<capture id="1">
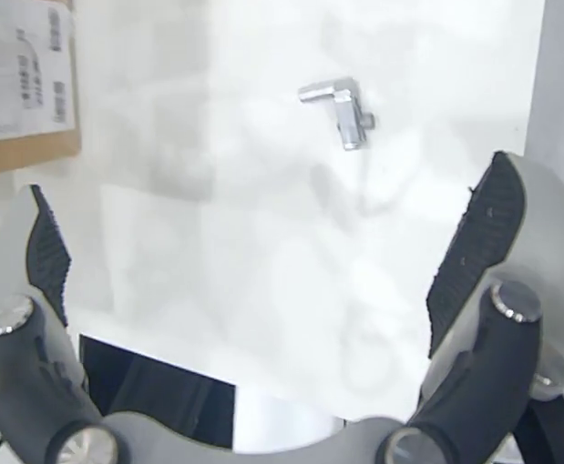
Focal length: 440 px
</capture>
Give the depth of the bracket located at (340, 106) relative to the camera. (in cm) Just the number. 25.0
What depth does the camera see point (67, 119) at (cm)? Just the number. 33.8
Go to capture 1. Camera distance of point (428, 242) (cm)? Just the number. 28.1
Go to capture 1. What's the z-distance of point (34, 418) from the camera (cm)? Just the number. 6.8
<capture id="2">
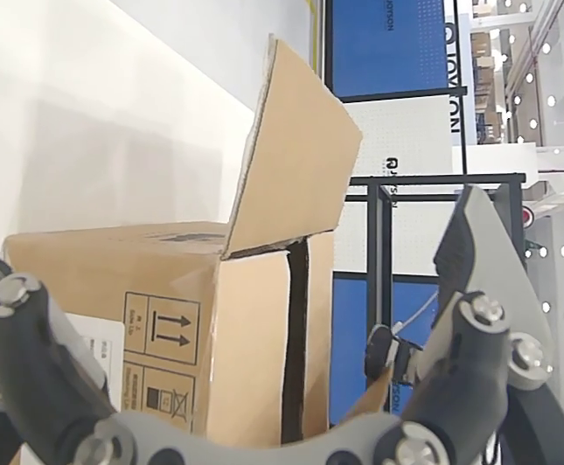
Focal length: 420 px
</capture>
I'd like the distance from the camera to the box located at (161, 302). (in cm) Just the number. 23.8
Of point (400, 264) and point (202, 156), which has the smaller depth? point (202, 156)
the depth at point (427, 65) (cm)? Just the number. 314.5
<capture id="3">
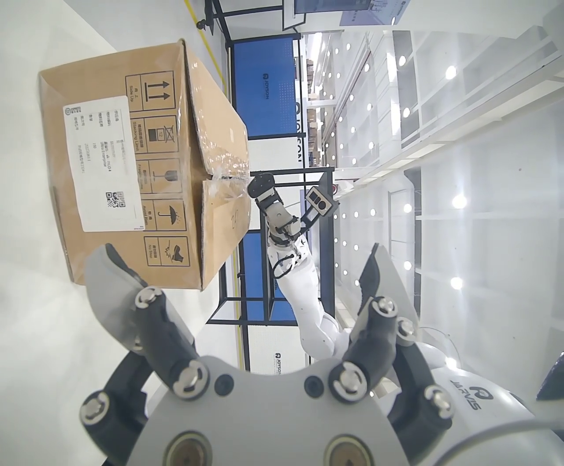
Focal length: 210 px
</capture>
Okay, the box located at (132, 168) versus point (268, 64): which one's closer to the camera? box located at (132, 168)
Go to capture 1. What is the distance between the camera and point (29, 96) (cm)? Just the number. 30.2
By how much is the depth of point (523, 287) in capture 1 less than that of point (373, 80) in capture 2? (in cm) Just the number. 319.1
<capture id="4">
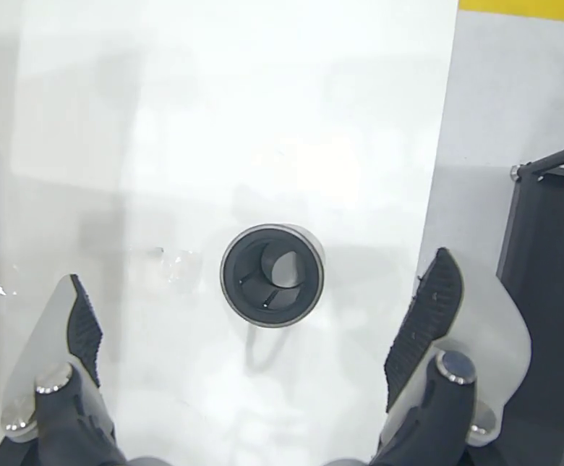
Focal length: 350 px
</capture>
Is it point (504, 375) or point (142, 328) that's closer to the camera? point (504, 375)
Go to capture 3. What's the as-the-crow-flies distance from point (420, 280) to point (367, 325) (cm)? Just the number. 594.5
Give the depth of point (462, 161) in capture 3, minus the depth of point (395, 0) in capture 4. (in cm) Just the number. 343.5
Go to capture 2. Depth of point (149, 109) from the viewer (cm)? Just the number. 40.6
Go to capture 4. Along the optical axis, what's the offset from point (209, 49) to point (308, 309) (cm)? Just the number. -7.5
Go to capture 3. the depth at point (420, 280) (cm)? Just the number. 479.6
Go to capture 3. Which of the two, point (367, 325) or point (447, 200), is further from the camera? point (447, 200)
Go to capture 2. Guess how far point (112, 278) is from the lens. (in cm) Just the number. 24.6
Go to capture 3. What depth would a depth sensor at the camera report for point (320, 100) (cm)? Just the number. 497.1
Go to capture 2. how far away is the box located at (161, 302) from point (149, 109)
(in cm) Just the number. 24.3
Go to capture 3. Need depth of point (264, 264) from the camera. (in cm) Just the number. 110.6
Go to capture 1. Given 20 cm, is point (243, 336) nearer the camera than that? No.
